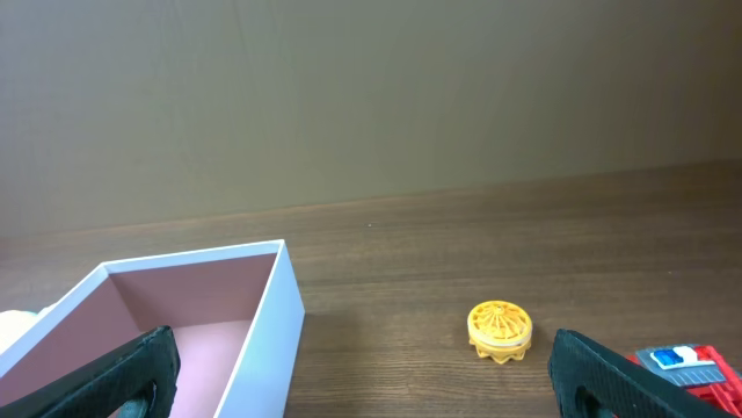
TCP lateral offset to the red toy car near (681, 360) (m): right by 0.175
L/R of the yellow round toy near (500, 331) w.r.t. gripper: right
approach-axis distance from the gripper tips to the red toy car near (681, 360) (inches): 3.3
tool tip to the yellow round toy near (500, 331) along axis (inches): 6.5
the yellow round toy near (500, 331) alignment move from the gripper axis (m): right by 0.107, down by 0.147
